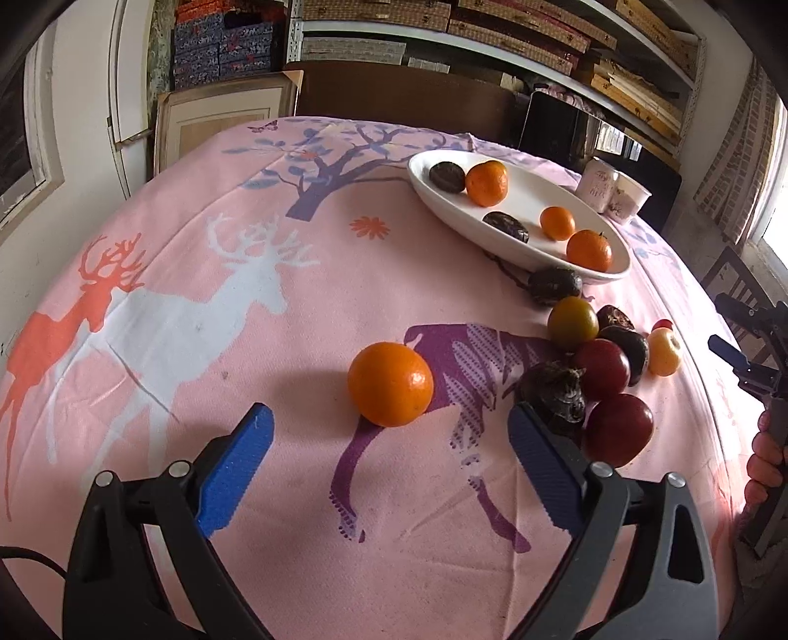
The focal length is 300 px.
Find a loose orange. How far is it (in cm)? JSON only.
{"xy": [391, 383], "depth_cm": 11.7}
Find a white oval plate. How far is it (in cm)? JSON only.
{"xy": [531, 196], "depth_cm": 34.5}
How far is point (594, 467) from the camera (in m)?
0.064
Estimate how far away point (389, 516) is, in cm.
10.6
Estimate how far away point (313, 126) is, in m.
0.437
